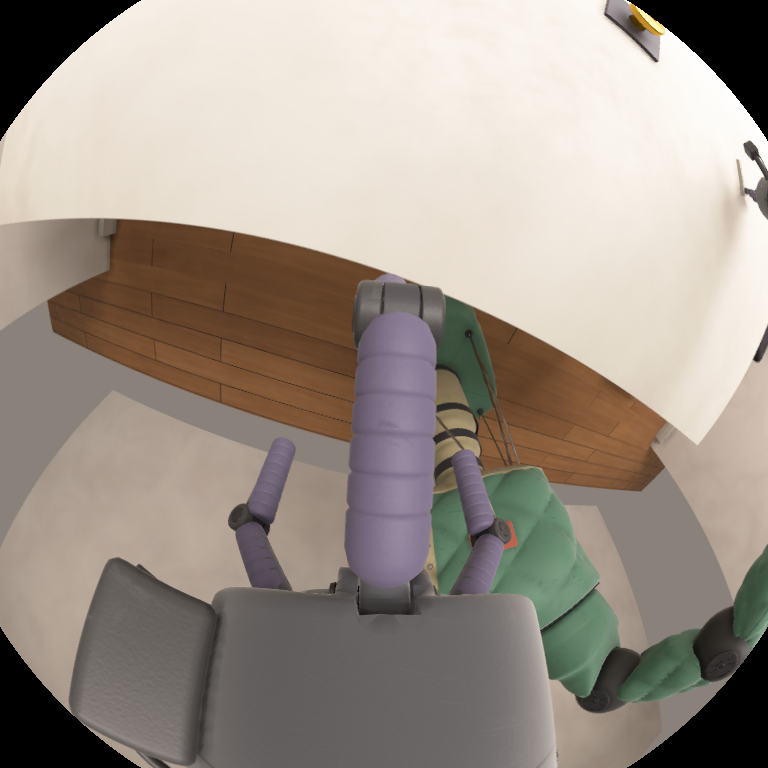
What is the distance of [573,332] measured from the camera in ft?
0.892

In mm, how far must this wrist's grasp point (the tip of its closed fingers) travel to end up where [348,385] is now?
1090

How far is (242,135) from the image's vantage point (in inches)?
6.17

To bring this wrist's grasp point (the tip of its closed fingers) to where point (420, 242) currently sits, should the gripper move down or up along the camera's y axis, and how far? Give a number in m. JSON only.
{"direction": "up", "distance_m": 0.143}

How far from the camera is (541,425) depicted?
4.467 feet

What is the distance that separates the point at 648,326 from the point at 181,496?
1712 mm

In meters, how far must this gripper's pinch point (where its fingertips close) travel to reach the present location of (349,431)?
1.269

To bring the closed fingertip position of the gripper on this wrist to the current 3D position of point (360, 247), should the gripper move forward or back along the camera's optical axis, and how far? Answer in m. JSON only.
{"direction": "forward", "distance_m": 0.099}

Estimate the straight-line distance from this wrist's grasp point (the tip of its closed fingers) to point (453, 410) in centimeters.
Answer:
62.0

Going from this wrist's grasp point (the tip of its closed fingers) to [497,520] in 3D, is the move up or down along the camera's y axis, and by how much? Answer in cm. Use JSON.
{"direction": "down", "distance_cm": 5.0}

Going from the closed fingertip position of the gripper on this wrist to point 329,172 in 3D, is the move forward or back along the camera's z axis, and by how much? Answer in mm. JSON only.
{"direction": "forward", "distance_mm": 58}

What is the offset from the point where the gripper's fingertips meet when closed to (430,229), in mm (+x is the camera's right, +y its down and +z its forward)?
(45, -153, 89)

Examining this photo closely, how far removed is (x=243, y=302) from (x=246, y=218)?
2.981ft

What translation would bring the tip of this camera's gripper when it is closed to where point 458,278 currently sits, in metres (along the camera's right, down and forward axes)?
(0.075, -0.115, 0.115)

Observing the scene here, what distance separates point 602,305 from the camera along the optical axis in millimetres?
249

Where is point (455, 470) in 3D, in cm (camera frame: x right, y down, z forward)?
(3.8, 4.6, 13.8)

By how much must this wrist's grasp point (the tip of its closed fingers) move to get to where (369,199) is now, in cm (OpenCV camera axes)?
(-1.0, -17.6, 7.4)

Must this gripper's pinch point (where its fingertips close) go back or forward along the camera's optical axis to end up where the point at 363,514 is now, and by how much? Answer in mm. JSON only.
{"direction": "back", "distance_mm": 94}

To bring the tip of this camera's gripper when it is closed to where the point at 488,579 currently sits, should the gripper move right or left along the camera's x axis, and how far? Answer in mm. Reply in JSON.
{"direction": "right", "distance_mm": 42}

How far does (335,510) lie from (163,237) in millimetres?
1573
